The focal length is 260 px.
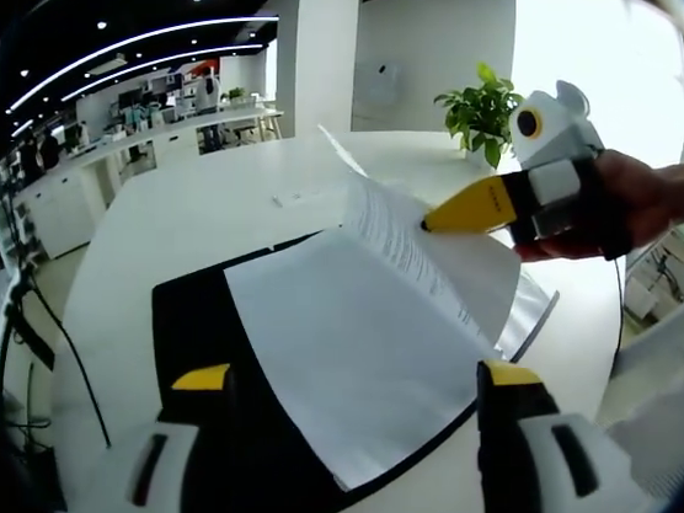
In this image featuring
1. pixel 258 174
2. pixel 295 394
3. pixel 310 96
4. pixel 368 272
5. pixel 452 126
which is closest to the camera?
pixel 295 394

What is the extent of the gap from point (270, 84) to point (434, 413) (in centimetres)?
667.3

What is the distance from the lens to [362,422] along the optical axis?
6.85 inches

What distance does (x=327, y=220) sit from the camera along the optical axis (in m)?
0.425

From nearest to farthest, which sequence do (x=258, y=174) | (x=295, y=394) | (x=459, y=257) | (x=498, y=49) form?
(x=459, y=257) < (x=295, y=394) < (x=258, y=174) < (x=498, y=49)

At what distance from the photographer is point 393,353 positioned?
22.4cm

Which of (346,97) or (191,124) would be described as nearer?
(191,124)

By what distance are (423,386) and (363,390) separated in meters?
0.052

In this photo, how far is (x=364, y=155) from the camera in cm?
76.5

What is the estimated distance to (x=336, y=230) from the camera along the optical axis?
38.4cm

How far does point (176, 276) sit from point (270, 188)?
0.296 m

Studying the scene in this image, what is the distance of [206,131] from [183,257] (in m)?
4.237

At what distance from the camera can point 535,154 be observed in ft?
0.492

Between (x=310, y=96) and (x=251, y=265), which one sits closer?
(x=251, y=265)

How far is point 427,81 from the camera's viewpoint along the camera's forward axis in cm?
228.4

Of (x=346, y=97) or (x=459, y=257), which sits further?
(x=346, y=97)

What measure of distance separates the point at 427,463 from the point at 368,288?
0.195 metres

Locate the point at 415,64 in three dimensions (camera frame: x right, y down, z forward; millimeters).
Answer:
(810, -2206, 2294)

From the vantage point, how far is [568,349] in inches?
8.15

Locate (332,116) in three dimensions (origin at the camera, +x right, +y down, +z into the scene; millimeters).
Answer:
(-123, -1607, 2671)

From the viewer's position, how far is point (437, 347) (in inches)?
8.88

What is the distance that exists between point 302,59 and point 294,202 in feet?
8.202

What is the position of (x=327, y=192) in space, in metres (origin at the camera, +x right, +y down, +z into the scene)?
(-0.030, -0.131, 0.522)
